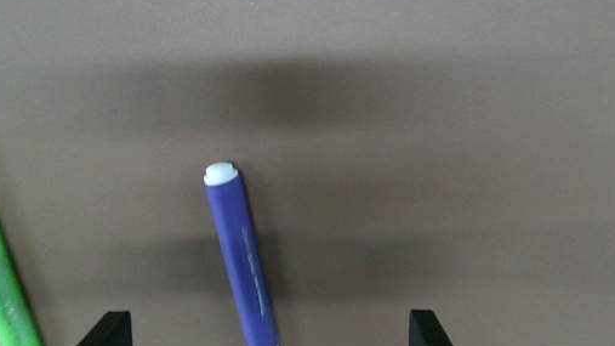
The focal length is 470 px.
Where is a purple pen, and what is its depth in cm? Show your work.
Location: (245, 284)
Opposite edges: (232, 293), (265, 285)
Span in the image = √((265 - 232)² + (293 - 285)²) = 34 px
Real span ≈ 1.6 cm
Distance from the camera = focal length · real span / span in the image = 470 · 1.6 / 34 = 22.1 cm
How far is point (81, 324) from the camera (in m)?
0.23
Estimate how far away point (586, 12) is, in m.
0.19
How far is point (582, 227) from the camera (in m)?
0.21
